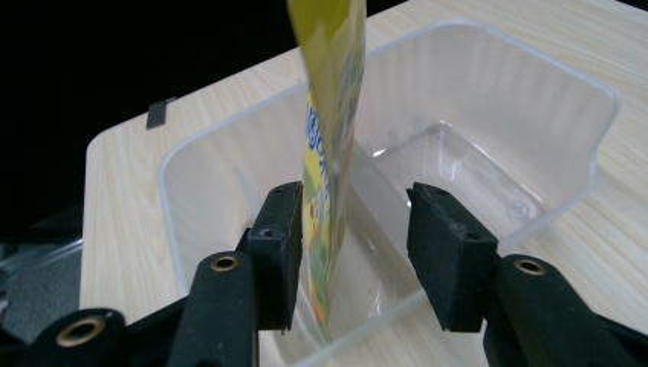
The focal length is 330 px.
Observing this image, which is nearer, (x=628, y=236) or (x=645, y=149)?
(x=628, y=236)

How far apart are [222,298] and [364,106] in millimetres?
217

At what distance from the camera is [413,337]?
20.3cm

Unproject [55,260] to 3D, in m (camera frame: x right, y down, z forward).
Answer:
(-0.908, 0.261, 1.117)

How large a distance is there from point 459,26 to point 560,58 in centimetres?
16.7

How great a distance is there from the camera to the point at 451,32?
240 millimetres

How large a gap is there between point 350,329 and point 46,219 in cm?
126.6

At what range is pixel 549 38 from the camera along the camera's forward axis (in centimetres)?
34.8

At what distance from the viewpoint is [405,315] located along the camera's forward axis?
0.211 meters

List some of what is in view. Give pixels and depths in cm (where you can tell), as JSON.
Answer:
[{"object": "pouch", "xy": [329, 153]}, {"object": "tub", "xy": [491, 115], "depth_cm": 25.5}]

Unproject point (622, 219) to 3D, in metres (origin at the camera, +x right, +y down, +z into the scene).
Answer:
(0.201, 0.024, 0.221)

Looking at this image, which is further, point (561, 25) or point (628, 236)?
point (561, 25)

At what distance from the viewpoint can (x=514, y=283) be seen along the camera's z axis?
61 millimetres

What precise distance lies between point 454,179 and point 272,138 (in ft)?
0.482

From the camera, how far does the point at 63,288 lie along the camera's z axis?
1046mm

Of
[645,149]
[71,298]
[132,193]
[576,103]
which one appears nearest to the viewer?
[576,103]

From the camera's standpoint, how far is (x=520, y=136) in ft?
0.779

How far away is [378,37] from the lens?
409 mm
